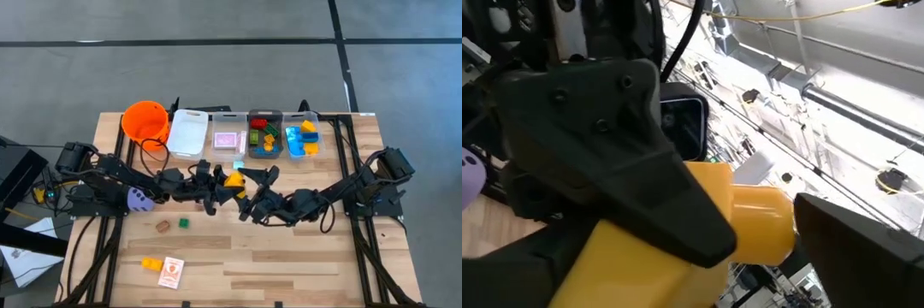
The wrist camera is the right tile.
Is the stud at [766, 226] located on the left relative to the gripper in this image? No
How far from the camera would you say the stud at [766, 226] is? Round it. 9cm
